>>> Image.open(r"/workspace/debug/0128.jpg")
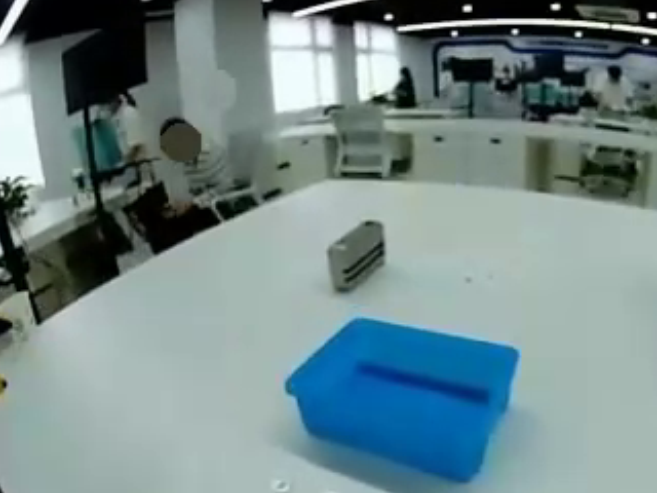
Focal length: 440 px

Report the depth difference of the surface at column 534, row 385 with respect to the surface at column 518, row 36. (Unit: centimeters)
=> about -489.6 cm
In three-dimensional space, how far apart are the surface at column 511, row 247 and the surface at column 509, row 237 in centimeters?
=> about 5.4 cm
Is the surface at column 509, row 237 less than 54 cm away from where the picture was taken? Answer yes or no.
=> no
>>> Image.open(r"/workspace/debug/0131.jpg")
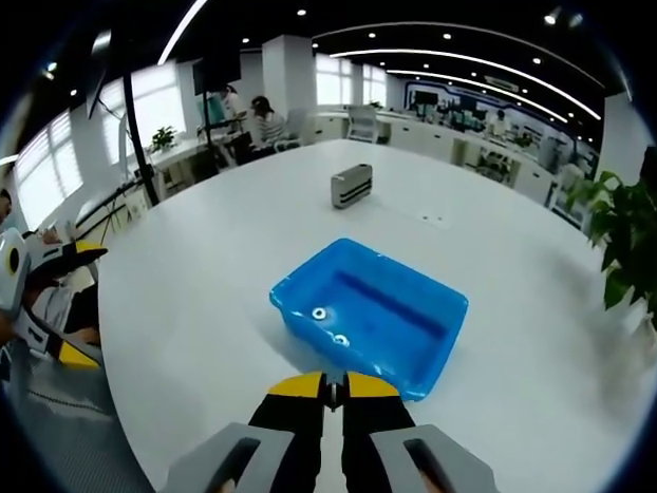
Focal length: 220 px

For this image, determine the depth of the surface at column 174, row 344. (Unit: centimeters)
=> about 20.4 cm
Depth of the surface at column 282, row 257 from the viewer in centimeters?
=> about 33.0 cm
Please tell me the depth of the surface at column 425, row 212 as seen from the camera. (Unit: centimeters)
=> about 43.6 cm
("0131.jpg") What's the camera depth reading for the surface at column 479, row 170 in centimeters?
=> about 331.7 cm
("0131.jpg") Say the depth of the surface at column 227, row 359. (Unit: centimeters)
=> about 19.7 cm
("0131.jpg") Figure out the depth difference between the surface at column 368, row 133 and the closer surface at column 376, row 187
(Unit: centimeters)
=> about 205.2 cm
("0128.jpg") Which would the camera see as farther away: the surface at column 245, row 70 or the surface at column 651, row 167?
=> the surface at column 245, row 70
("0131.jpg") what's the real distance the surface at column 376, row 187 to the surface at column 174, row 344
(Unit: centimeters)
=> about 52.4 cm
